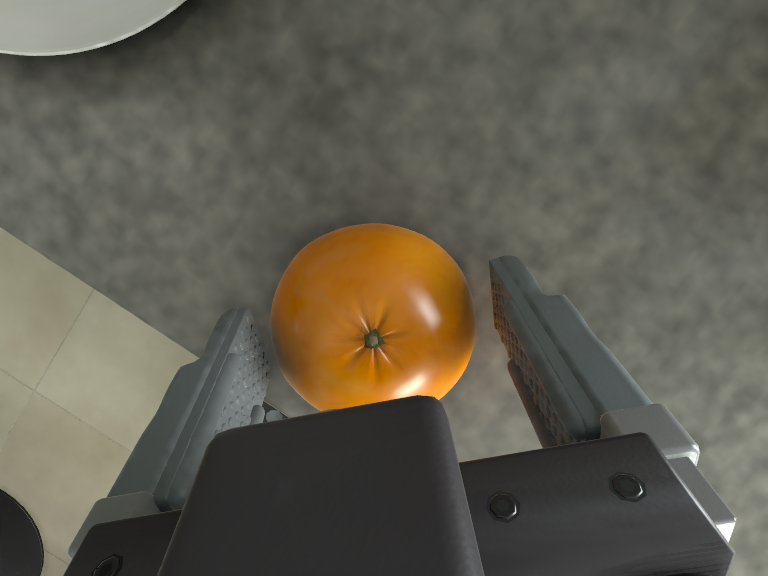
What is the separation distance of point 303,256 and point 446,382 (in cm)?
6.4

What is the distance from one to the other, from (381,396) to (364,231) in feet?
0.18

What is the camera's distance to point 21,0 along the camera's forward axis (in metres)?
0.17

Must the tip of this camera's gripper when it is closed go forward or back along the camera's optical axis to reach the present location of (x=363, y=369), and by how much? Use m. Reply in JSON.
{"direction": "back", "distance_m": 0.027}

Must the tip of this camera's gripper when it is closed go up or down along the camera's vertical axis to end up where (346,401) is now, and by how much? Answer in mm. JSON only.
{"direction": "down", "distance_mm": 26}

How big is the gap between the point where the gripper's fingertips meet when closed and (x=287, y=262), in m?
0.06

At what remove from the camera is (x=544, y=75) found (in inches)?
7.18

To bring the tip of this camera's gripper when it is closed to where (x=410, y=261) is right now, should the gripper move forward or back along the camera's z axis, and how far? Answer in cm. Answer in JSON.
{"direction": "back", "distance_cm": 2.2}

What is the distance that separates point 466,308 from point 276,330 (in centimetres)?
6.4

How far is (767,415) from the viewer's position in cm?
20.1

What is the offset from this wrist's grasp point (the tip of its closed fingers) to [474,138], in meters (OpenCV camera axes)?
(0.043, -0.075, 0.029)

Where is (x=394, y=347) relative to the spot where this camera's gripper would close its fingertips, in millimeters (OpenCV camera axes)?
(7, 8, -27)

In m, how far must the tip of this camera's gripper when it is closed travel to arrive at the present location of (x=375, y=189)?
0.06

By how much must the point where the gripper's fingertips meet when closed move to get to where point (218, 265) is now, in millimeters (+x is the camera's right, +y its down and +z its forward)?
(-73, -20, 41)

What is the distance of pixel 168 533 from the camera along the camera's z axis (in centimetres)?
7.0

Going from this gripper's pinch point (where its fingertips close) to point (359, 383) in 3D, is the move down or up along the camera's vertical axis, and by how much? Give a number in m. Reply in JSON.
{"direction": "down", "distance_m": 0.019}

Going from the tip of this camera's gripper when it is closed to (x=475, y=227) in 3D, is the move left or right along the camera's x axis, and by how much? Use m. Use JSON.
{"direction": "right", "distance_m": 0.044}

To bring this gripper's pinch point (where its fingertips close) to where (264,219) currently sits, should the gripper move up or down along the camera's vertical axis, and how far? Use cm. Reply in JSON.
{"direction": "up", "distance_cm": 4.1}

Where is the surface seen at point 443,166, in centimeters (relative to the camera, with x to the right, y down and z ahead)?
(2.6, -5.3, 18.9)

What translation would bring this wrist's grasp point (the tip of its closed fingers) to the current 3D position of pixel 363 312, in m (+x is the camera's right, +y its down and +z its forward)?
(-0.003, -0.002, -0.028)
